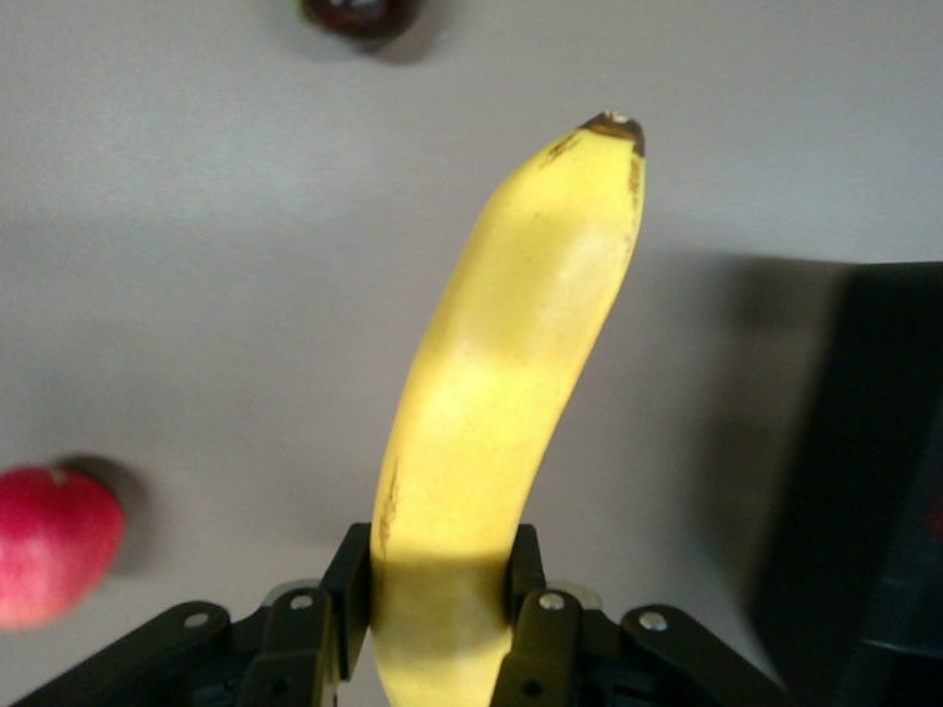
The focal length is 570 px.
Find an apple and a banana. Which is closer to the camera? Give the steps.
Apple: pixel (61, 519), depth ≈ 28.0 cm
Banana: pixel (538, 276), depth ≈ 11.4 cm
Depths: 11.4 < 28.0
Answer: banana
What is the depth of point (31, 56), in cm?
27.8
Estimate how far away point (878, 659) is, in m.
0.343
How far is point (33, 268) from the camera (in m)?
0.301
